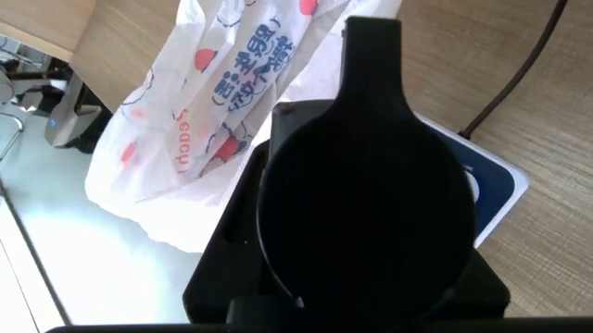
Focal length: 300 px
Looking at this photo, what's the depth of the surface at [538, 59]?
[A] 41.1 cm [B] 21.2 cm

B

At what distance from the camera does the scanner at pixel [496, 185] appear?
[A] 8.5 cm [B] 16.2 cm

B

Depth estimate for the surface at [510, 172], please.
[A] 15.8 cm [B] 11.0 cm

A

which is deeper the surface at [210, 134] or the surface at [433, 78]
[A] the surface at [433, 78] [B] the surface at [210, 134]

B

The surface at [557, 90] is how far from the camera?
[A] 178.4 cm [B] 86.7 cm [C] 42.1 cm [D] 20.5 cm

D

